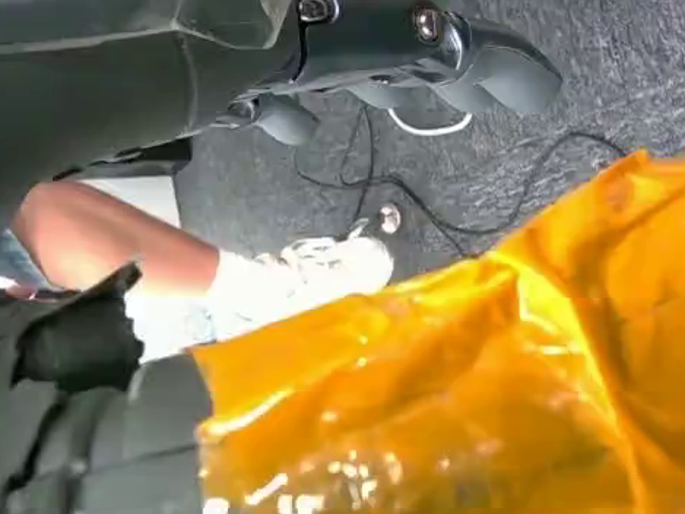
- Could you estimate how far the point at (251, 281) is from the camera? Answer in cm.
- 65.8 centimetres.
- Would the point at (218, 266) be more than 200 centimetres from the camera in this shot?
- No.
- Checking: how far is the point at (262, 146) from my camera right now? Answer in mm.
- 980 millimetres.
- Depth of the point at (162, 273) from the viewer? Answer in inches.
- 23.6 inches.
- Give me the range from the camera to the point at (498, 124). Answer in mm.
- 674 millimetres.
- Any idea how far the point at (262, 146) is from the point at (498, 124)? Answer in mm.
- 424 millimetres.
